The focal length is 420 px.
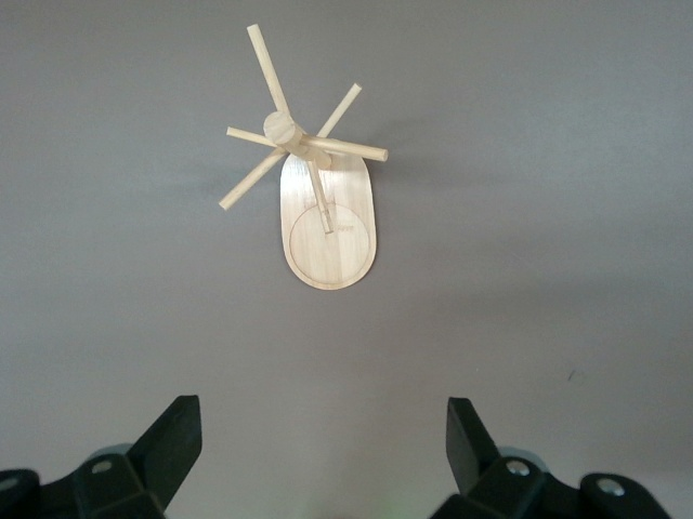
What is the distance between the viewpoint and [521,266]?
0.62 meters

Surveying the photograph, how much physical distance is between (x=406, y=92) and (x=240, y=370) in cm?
48.9

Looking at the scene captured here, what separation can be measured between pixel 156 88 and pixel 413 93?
371mm

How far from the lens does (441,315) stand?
63.8cm

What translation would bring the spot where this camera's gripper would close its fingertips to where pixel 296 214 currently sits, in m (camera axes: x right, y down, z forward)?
(-0.068, -0.134, 0.447)

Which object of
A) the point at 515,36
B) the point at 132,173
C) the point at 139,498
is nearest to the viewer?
the point at 139,498

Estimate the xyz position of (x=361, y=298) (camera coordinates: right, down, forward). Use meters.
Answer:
(0.017, 0.053, 0.639)

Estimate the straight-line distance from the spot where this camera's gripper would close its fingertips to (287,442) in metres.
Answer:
0.57

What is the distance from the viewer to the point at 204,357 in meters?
0.66

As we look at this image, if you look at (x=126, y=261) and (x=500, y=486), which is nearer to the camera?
(x=500, y=486)

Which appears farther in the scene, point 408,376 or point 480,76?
point 408,376

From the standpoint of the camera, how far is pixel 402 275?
0.63m

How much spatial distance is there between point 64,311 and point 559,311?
0.77 m

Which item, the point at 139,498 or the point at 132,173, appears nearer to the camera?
the point at 139,498

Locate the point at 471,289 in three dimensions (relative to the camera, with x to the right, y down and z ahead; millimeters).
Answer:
(183, 38, 631)

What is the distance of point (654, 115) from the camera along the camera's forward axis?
1.923 feet

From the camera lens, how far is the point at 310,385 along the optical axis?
663 mm

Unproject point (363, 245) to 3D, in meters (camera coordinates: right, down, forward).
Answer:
(0.019, -0.027, 0.614)

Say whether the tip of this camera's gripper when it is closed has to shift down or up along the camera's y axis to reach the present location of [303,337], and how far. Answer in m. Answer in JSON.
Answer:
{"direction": "down", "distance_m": 0.052}

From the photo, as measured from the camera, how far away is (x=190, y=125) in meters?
0.61

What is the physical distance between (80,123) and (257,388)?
48.1 cm

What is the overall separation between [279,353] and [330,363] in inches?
3.20

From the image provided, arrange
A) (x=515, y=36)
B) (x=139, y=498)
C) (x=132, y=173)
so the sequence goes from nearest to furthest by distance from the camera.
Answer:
(x=139, y=498) → (x=515, y=36) → (x=132, y=173)

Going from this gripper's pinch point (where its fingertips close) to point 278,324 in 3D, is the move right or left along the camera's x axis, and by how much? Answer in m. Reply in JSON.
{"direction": "left", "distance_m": 0.100}

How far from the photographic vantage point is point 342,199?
60.5 centimetres

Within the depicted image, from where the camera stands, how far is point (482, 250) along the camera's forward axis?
62.2 centimetres

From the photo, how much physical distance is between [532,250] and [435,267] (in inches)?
5.68
